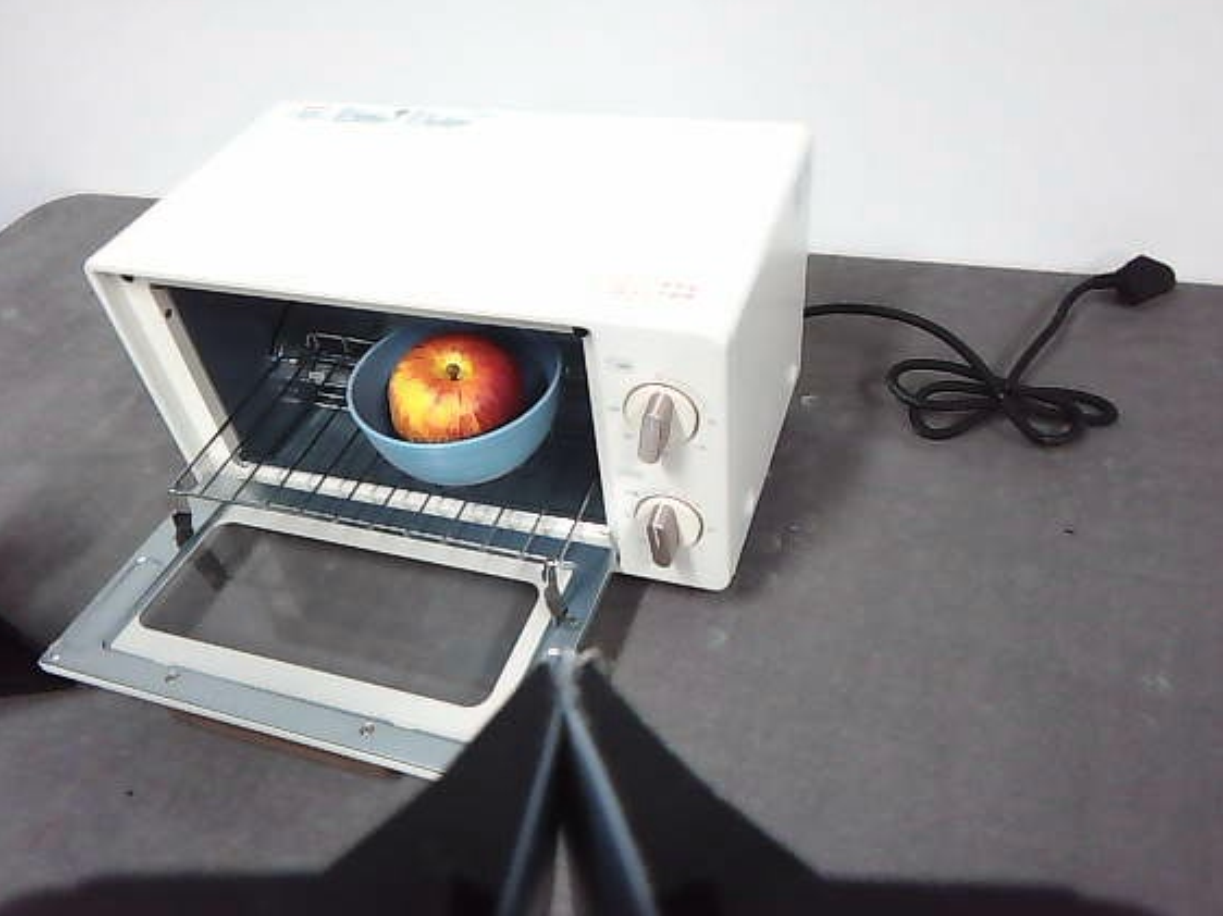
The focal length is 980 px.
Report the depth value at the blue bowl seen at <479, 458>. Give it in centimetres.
51 centimetres

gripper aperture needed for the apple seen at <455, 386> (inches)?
3 inches

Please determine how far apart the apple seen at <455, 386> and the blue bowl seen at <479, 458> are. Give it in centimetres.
4 centimetres

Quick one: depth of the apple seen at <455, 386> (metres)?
0.51 metres

